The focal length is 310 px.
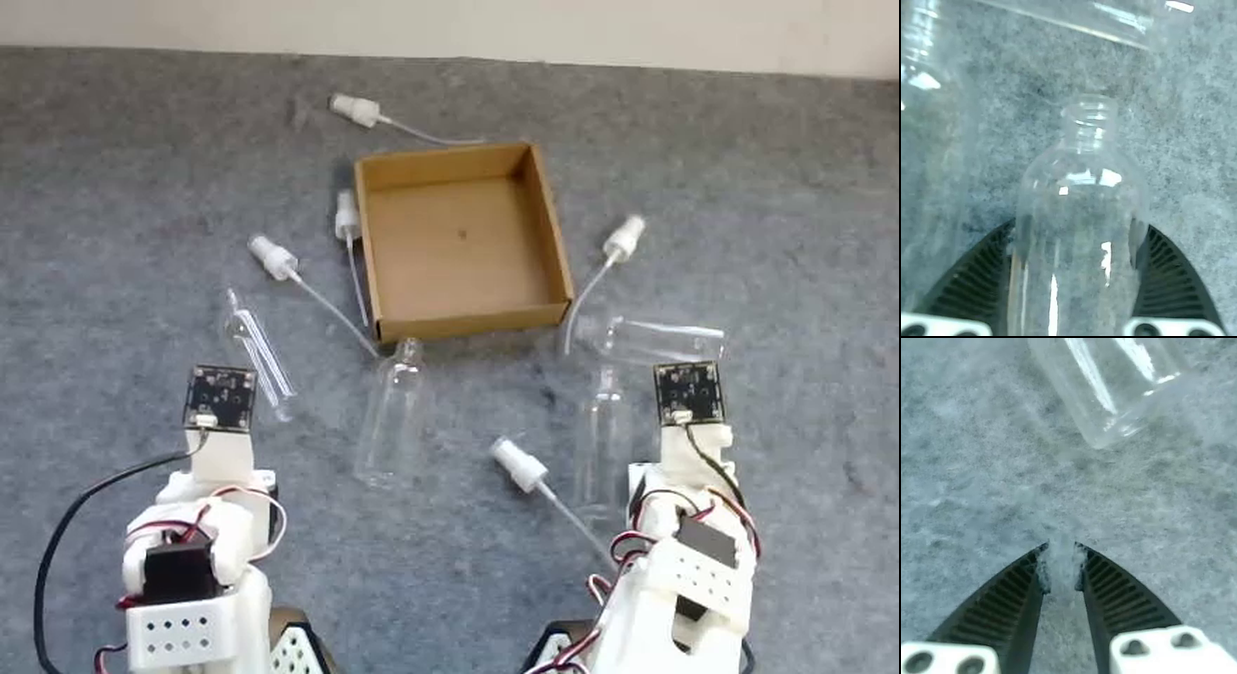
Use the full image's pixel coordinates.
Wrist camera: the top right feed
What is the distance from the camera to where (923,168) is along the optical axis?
0.121 metres

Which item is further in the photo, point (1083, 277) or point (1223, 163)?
point (1223, 163)

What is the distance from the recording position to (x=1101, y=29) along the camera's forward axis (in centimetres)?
13.6

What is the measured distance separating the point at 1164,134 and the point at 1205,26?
55mm

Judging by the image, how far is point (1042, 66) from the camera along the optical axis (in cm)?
13.0

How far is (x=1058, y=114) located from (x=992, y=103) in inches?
1.06

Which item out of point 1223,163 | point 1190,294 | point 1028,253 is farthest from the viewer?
point 1223,163

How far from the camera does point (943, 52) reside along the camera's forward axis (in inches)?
4.86

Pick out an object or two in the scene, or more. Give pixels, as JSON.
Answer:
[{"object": "clear bottle", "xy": [1079, 189]}]

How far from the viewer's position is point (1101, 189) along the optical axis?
0.122m

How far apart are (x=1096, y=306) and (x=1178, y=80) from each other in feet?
0.336

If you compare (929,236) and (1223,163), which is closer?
(929,236)

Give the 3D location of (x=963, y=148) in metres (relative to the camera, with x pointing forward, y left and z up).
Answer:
(0.124, 0.041, 0.008)

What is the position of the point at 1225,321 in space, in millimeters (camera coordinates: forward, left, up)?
(142, -71, -70)

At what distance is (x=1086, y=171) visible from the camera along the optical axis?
0.401ft

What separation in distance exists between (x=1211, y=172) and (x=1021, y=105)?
0.296 ft

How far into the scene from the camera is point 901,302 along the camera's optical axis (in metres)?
0.118

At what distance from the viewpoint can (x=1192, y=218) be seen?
0.463 feet
